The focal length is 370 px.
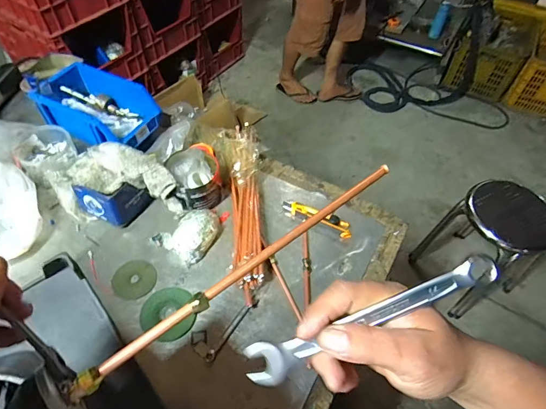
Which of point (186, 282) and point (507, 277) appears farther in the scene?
point (507, 277)

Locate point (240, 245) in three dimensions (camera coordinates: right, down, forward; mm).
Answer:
(-63, 79, 713)

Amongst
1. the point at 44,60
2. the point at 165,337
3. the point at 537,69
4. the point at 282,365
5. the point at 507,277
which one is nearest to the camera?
the point at 282,365

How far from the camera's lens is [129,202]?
0.76 metres

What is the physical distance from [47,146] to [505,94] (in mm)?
2438

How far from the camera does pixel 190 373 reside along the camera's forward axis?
0.60 meters

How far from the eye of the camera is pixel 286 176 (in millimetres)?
889

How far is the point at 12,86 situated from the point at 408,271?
4.933 feet

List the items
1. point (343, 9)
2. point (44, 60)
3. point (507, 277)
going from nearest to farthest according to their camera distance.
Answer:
1. point (44, 60)
2. point (507, 277)
3. point (343, 9)

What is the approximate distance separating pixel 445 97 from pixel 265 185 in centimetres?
200.3

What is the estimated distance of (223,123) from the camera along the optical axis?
1.92 m

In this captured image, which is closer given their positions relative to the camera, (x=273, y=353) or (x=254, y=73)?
(x=273, y=353)

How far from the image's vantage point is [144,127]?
87.4 centimetres

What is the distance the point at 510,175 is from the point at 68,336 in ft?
7.38

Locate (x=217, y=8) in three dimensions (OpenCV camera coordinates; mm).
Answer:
(-317, -1123, 2122)

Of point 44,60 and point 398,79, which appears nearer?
point 44,60

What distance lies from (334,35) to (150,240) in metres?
1.65

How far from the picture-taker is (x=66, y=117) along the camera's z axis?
87.6 centimetres

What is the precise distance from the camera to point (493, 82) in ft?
7.40

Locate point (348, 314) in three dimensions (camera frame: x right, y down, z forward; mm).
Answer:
(52, 76, 255)

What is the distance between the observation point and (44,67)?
100.6 centimetres

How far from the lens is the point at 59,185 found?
2.538 feet

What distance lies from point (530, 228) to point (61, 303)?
4.646 feet
